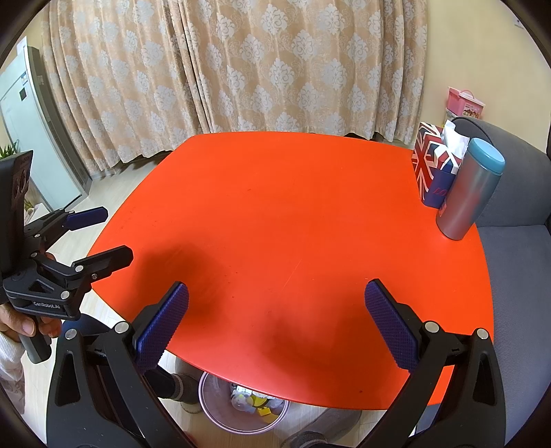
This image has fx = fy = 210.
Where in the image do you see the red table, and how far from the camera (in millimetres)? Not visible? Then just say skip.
(293, 214), 328mm

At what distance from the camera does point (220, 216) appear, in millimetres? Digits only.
342

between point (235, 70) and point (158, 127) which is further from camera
point (158, 127)

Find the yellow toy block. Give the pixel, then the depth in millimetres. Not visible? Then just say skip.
skip

